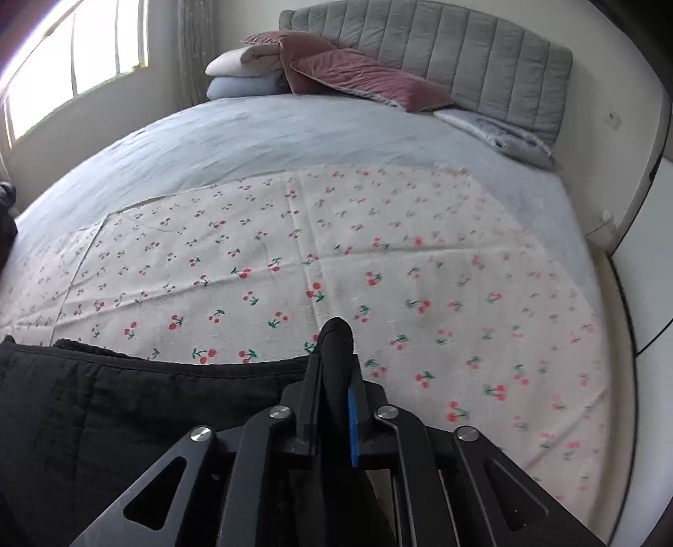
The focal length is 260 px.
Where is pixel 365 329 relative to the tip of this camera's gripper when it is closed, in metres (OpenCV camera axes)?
(0.017, -0.014, 0.032)

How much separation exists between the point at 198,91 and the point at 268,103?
1.30 meters

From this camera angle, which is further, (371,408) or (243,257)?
(243,257)

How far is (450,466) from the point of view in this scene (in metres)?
0.06

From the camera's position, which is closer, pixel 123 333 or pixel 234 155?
pixel 123 333

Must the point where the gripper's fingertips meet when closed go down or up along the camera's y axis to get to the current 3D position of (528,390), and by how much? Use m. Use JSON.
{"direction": "down", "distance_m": 0.029}

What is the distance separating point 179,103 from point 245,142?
1.82 m

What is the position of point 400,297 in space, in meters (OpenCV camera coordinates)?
(0.044, 0.002, 0.179)

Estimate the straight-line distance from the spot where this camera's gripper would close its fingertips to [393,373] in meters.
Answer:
0.04

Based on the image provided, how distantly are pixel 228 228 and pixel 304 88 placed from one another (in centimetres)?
103.8

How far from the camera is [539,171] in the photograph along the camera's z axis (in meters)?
0.47

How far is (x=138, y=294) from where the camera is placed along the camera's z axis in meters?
0.17

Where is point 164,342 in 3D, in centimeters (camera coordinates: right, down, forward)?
(-11.6, 3.3, 14.6)

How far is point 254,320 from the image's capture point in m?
0.16

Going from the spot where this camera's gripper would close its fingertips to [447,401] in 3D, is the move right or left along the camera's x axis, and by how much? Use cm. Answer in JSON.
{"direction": "right", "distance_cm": 6.3}

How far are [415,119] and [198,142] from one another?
1.939ft

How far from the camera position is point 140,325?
5.94 inches

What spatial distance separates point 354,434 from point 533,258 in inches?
10.74

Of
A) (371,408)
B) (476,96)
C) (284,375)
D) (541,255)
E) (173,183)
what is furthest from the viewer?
(476,96)

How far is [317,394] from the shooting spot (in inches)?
3.35

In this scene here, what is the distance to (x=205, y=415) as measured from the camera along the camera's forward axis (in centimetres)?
11.4

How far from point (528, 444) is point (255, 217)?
29.0 centimetres

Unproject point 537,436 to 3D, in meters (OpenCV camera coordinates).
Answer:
(0.130, 0.092, 0.110)

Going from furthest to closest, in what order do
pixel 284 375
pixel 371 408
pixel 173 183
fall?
pixel 173 183 > pixel 284 375 > pixel 371 408

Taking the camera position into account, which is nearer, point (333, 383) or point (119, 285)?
point (333, 383)

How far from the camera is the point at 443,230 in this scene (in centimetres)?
23.7

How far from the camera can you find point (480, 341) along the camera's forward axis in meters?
0.16
